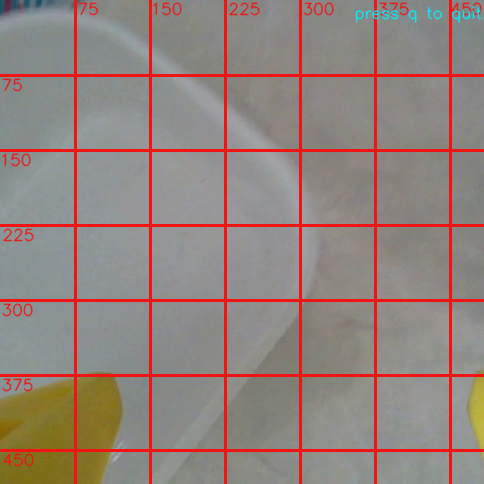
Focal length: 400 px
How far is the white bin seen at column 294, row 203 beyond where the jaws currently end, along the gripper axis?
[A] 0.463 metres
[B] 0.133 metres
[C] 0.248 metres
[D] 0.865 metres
[B]

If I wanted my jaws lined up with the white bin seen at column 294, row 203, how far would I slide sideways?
0.002 metres right.

